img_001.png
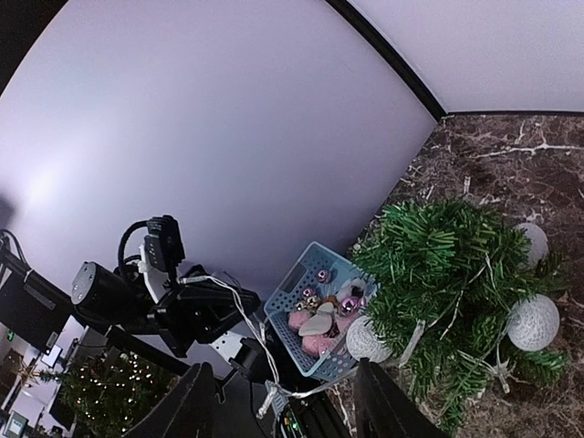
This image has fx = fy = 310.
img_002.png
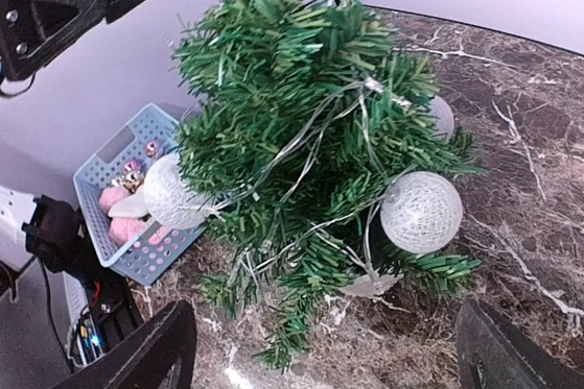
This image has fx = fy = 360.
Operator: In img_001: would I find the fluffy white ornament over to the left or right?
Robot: right
